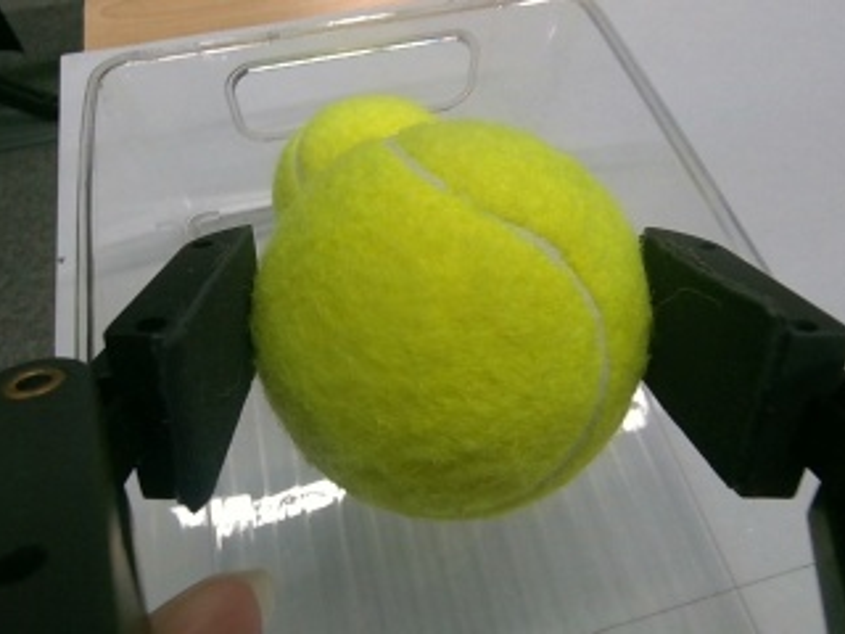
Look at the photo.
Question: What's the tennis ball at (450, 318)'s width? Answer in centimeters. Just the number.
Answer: 6.7

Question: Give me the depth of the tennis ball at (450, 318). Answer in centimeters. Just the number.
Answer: 8.0

